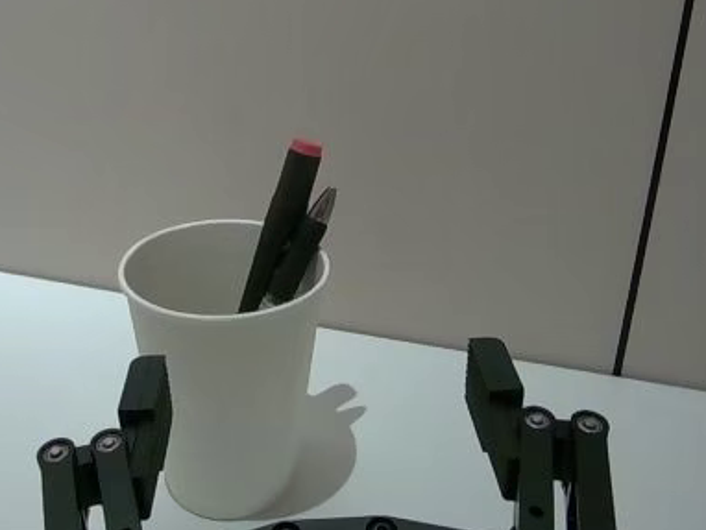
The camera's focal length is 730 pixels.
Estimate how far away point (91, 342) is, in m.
0.443
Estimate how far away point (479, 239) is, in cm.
41.6
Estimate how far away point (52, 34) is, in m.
0.466
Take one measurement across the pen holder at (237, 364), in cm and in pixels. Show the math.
Actual size ≈ 13.1 cm
Opposite edges: (183, 507), (232, 219)
Size in pixels = √((232 - 183)² + (507 - 219)²) = 292 px
